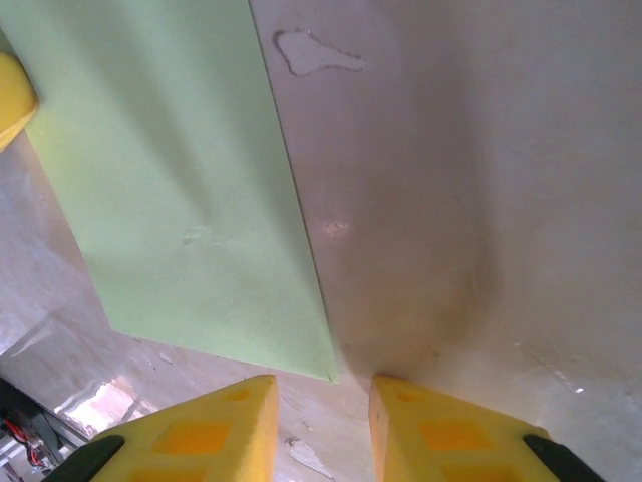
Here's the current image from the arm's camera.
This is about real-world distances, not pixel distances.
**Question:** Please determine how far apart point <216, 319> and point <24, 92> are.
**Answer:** 8.1 centimetres

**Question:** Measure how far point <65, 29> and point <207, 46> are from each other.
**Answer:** 4.5 centimetres

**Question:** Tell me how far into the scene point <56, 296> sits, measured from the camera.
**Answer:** 18.0 centimetres

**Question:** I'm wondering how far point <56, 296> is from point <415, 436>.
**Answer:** 17.9 centimetres

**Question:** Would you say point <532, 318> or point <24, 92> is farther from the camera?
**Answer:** point <24, 92>

